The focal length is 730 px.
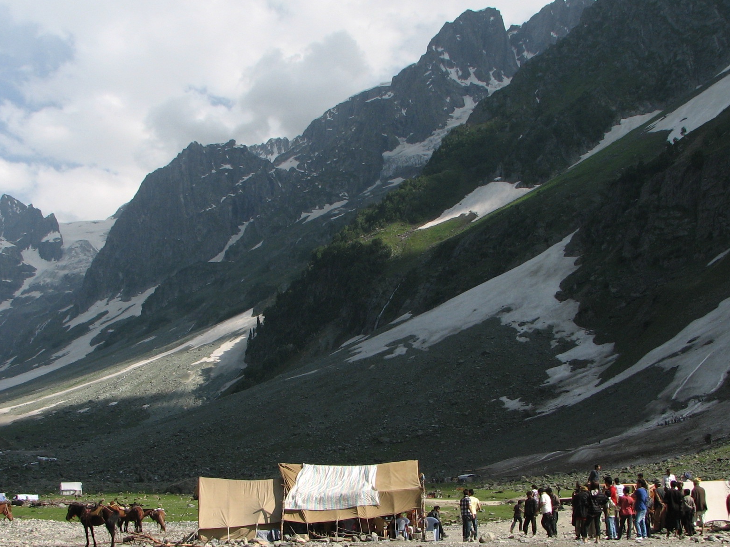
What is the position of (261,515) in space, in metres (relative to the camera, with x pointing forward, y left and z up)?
(31.47, 4.52, -10.53)

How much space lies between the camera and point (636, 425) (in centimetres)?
5798

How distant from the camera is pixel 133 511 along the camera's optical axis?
99.0 feet

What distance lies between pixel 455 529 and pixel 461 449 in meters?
32.5

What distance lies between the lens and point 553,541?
2805cm

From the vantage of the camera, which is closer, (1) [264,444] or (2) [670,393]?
(2) [670,393]

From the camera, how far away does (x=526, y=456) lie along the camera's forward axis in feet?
194

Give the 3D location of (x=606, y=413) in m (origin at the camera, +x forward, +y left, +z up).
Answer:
(62.77, -20.29, -11.87)

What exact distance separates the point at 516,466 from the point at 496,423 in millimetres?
14344

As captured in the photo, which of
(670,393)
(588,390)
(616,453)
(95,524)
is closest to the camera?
(95,524)

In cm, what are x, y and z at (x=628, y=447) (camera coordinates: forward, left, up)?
(5218, -1844, -1223)

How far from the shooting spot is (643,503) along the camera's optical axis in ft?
91.2

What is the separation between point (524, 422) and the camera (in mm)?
69766

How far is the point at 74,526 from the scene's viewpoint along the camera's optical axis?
38598mm

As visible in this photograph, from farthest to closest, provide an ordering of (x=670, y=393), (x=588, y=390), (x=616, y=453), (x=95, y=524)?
(x=588, y=390), (x=670, y=393), (x=616, y=453), (x=95, y=524)

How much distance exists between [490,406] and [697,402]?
22.1 metres

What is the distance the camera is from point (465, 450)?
6680 cm

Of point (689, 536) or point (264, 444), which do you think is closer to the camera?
point (689, 536)

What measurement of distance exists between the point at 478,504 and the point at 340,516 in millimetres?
5972

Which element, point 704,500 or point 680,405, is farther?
point 680,405

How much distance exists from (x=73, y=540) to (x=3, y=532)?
5.46m

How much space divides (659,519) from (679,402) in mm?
32064

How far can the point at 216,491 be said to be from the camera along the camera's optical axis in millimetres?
30632
